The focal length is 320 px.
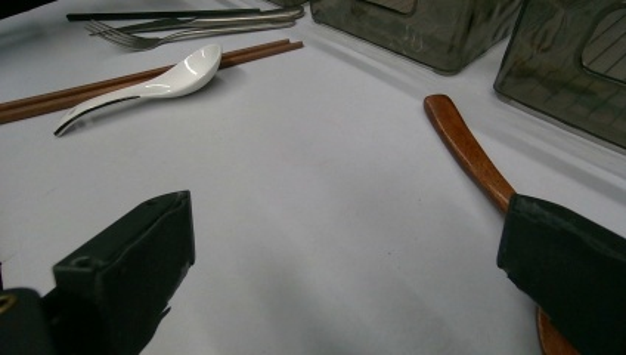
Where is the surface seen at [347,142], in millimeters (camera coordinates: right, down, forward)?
(20, -20, 186)

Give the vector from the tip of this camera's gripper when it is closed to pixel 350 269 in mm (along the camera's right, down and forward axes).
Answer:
(8, 33, 25)

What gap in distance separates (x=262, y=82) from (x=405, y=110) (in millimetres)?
107

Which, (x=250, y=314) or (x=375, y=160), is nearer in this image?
(x=250, y=314)

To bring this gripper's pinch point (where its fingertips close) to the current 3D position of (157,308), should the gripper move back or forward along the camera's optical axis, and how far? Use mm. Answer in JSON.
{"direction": "back", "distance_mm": 44}

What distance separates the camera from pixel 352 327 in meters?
0.123

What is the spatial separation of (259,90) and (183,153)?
0.070 m

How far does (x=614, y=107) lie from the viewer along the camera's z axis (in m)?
0.148

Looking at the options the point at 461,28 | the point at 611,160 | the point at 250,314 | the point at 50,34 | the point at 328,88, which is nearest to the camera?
the point at 250,314

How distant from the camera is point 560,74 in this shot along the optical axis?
0.158 m

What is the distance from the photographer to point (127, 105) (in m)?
0.245

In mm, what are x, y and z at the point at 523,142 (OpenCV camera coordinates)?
(111, -18, 169)

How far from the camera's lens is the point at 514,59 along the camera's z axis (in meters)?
0.172

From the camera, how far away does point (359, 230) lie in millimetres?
150

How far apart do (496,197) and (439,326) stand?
2.52 inches

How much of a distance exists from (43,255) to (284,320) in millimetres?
134

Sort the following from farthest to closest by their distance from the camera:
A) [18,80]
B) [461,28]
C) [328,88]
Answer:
1. [18,80]
2. [328,88]
3. [461,28]

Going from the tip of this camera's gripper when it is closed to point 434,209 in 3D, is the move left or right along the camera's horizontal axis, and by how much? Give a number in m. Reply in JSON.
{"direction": "right", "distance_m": 0.049}

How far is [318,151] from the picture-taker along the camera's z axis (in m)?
0.185

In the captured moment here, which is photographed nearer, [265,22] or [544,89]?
[544,89]

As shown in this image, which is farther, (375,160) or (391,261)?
(375,160)

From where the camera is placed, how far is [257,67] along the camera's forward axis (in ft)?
0.827

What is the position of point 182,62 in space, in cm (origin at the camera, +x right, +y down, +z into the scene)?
(-9.9, -8.7, 24.4)

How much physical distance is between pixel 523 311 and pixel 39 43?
477mm

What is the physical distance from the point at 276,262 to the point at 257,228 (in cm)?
2.1

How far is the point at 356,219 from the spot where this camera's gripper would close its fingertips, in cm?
4.5

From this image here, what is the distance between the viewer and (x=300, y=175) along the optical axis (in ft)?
0.576
